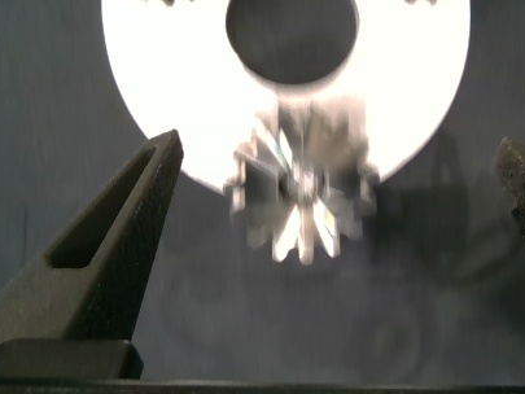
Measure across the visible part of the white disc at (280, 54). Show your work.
Physical span ≈ 13.5 cm
Endpoints: (112, 68), (467, 40)
Span in pixels = sqrt((467 - 112)^2 + (68 - 40)^2) = 356 px
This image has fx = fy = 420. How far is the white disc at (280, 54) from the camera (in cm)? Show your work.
Depth = focal length * physical span / span in pixels = 420 * 13.5 / 356 = 15.9 cm
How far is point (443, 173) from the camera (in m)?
0.180
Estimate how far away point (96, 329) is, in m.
0.072
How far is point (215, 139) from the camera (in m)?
0.161
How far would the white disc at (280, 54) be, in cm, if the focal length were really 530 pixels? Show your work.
Depth = focal length * physical span / span in pixels = 530 * 13.5 / 356 = 20.1 cm
